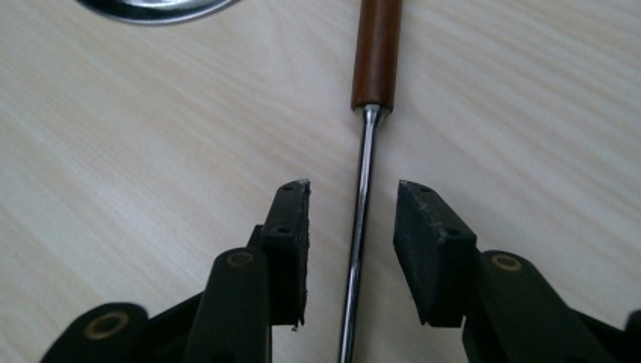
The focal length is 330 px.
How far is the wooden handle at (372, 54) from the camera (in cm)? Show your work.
Physical span ≈ 1.6 cm
Opposite edges: (356, 53), (396, 56)
Span in the image = √((396 − 356)² + (56 − 53)²) = 40 px
Distance from the camera = focal length × physical span / span in the image = 330 × 1.6 / 40 = 13.2 cm
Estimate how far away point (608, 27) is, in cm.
13.9
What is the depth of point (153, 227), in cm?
14.7
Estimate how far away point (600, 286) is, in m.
0.126
